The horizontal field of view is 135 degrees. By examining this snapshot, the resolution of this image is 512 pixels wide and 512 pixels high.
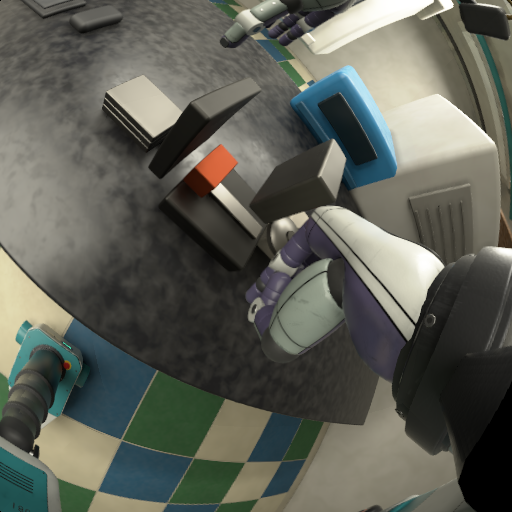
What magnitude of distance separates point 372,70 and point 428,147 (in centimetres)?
417.7

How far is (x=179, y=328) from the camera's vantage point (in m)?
0.437

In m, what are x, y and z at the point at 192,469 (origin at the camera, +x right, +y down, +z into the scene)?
(-0.495, 1.666, 1.060)

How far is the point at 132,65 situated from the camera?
0.386 metres

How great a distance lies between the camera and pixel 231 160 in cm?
43.8

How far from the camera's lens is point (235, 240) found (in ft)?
1.625

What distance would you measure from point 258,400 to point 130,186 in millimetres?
656

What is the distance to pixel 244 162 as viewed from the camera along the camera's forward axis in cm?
62.9

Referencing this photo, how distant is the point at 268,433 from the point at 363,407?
1.055 meters

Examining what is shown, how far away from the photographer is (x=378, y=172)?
3.132ft

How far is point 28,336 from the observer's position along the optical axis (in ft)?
1.750

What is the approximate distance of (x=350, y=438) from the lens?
195.2 centimetres

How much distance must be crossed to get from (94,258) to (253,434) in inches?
78.26

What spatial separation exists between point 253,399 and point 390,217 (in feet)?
3.938

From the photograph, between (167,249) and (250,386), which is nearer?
(167,249)

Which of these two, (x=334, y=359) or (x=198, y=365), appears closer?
(x=198, y=365)

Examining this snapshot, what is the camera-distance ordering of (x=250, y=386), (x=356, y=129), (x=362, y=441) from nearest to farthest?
1. (x=250, y=386)
2. (x=356, y=129)
3. (x=362, y=441)

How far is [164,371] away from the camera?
396 mm

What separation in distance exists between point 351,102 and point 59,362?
5.693ft

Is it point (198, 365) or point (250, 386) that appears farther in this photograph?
point (250, 386)

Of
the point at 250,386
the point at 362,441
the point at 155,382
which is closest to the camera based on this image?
the point at 250,386

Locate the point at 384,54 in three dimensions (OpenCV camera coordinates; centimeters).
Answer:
(257.6, -404.0, 245.4)

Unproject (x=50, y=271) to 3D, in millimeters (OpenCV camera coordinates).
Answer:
(-377, 28, 273)
